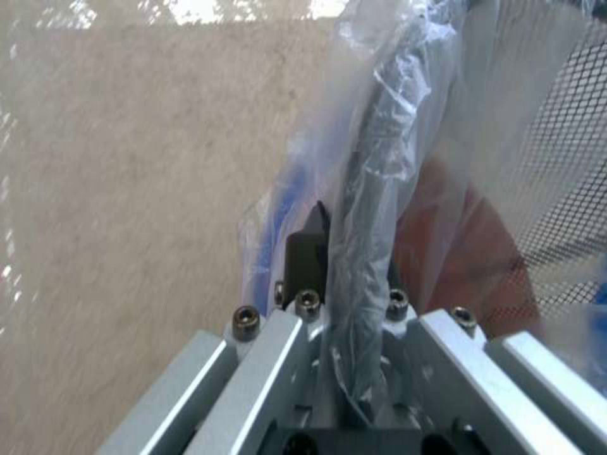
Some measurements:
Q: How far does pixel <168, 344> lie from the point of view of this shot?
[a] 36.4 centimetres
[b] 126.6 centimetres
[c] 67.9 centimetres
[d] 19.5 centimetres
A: [a]
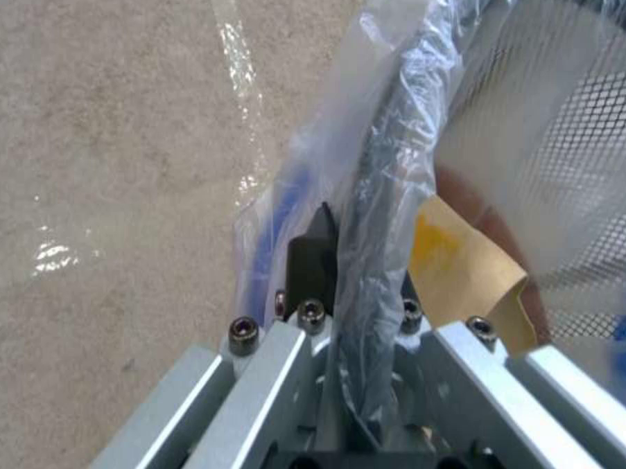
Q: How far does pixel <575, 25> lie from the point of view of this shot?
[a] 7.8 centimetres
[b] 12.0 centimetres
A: [b]
